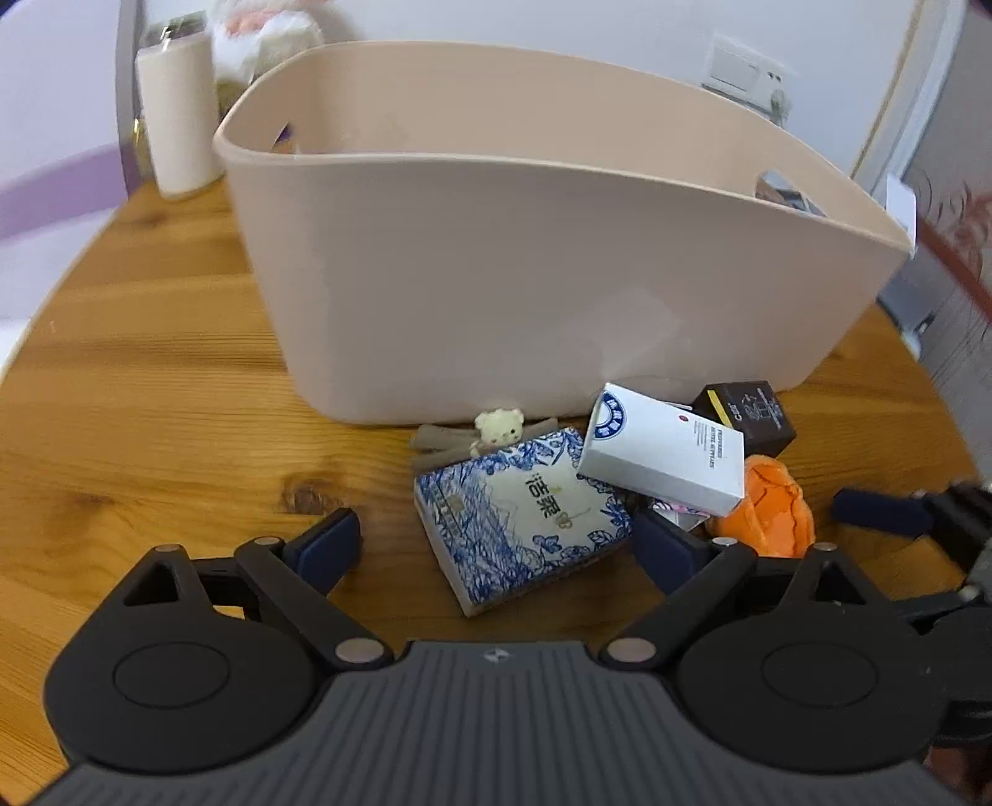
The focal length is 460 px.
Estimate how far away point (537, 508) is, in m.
0.148
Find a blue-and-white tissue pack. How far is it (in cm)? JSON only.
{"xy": [527, 514], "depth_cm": 14.6}
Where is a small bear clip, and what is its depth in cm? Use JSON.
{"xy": [499, 427], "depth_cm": 16.8}
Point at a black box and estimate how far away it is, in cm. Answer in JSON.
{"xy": [751, 418], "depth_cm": 17.5}
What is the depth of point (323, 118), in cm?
21.3
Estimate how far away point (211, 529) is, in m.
0.144
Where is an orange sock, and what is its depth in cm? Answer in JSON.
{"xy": [769, 508], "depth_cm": 15.2}
